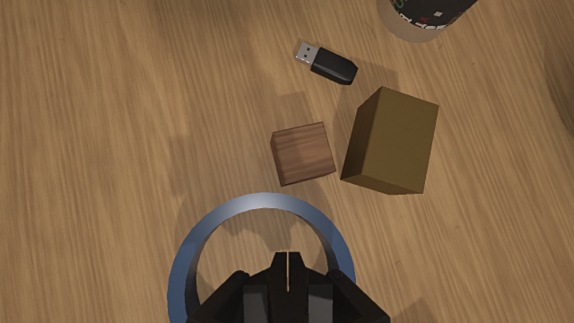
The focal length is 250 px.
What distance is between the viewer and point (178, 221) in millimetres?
146

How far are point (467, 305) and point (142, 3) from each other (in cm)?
28.2

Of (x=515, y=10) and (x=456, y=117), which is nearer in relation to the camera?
(x=456, y=117)

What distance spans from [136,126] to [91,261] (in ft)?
0.257

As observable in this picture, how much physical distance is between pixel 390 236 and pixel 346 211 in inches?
1.26

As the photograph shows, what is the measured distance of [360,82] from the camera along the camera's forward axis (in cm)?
17.4

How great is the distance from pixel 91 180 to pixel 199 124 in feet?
0.220

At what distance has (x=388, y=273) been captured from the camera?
156 millimetres

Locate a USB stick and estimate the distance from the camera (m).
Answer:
[327, 64], 0.163 m

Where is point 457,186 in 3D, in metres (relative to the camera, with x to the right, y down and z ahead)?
(0.115, 0.017, 0.171)

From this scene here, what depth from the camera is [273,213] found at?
6.03 inches

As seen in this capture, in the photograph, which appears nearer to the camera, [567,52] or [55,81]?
[55,81]

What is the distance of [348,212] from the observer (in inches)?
6.25

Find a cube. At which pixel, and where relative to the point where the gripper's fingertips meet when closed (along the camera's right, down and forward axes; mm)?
(301, 153), offset (7, -60, 0)

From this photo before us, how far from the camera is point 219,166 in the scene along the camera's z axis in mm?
154

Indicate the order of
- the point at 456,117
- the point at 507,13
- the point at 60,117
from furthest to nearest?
the point at 507,13, the point at 456,117, the point at 60,117

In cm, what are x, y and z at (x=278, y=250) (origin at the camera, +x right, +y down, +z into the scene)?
(-0.5, 5.3, 15.0)

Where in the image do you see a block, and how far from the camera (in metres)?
(391, 144), 0.132 metres

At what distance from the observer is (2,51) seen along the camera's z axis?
0.489 feet

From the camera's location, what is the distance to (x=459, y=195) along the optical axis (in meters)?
0.170
